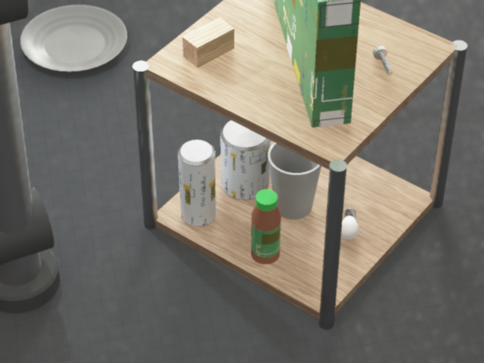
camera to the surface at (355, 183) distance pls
Maybe 2.04 m.
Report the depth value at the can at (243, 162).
Looks like 1.95 m.
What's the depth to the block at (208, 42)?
Approximately 1.76 m.
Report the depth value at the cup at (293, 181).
Close to 1.92 m.
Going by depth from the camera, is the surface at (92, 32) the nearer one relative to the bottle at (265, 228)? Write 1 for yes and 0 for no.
0
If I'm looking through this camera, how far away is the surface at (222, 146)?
Estimated at 1.96 m.
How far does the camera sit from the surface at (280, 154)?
The surface at (280, 154) sits about 1.97 m away.
